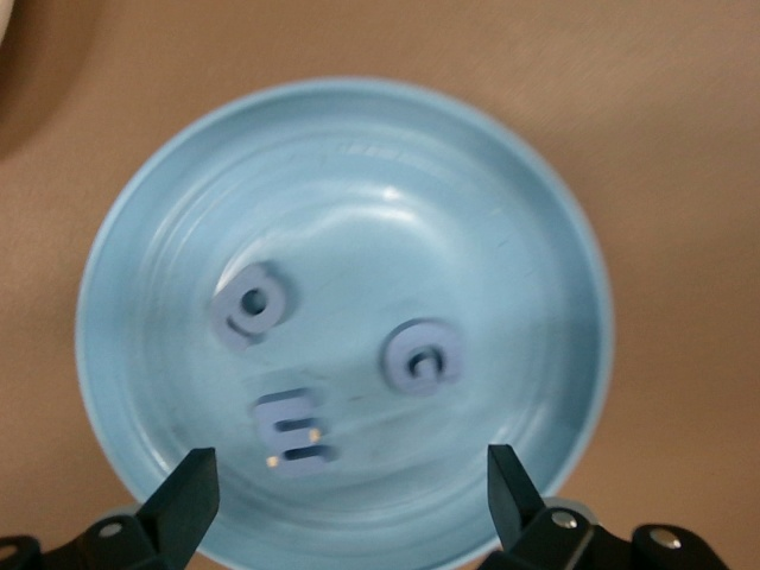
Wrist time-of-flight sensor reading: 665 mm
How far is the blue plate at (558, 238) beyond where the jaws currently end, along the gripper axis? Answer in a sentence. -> The along-axis distance from the fingertips to the blue plate at (558, 238) works out to 0.019 m.
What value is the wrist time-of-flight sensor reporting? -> The wrist time-of-flight sensor is reporting 665 mm.
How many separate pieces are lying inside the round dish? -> There are three pieces in the dish.
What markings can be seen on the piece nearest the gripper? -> Two small yellowish spots
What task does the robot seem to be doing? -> Picking up or placing small letter-shaped pieces
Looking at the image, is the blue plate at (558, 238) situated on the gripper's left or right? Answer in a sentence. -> To line up with the blue plate at (558, 238), the gripper must shift right.
